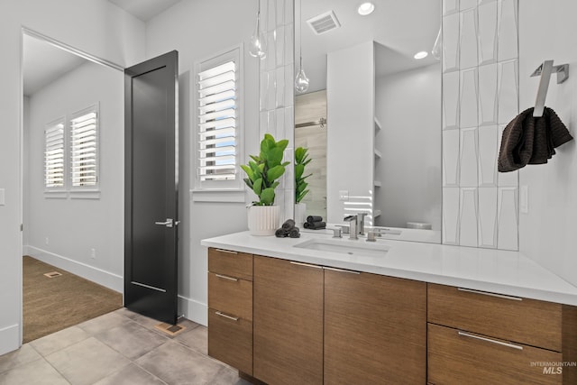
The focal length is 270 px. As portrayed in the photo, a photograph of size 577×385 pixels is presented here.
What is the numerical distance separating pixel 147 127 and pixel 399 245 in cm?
249

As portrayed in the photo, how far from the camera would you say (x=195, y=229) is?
2578mm

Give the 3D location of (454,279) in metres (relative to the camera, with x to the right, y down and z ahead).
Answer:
(0.59, 0.31, 0.96)

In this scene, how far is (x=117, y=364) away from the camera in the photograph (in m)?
1.88

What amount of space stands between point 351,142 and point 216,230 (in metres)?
1.40

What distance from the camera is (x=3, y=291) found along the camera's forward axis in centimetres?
202

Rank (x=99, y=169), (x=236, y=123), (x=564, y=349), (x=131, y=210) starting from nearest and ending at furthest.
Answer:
(x=564, y=349)
(x=236, y=123)
(x=131, y=210)
(x=99, y=169)

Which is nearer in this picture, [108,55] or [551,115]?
[551,115]

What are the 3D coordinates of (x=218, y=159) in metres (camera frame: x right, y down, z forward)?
(-0.62, -0.30, 2.39)

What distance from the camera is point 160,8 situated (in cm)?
279

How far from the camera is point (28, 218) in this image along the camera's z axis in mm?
5059

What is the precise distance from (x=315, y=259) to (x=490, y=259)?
2.59 feet

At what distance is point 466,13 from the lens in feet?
4.90

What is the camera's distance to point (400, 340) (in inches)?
42.1

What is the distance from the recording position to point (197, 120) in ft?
8.32

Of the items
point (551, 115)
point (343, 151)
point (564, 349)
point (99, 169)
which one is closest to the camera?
point (564, 349)

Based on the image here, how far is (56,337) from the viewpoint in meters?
2.23

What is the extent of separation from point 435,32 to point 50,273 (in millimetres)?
5317

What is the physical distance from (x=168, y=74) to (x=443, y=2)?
220 cm

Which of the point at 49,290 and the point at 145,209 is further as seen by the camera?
the point at 49,290

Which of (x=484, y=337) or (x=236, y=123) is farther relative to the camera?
(x=236, y=123)

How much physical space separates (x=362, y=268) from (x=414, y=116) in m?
1.02

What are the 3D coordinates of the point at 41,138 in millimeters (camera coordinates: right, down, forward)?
(-4278, -938, 4688)
